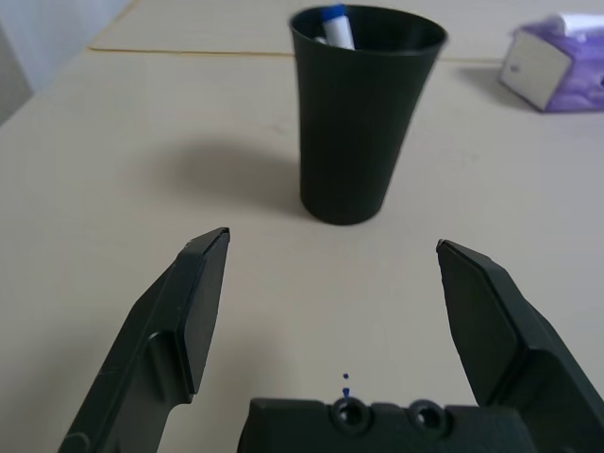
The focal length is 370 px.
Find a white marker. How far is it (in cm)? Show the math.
Location: (336, 24)
Edge pixels: (325, 31), (349, 26)
Size in pixels = √((349 − 325)² + (31 − 26)²) = 25 px
Real size ≈ 1.4 cm
Depth = focal length × real size ÷ size in pixels = 370 × 1.4 ÷ 25 = 20.7 cm
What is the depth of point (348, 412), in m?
0.061
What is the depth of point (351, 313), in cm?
20.5
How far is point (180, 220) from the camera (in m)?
0.249
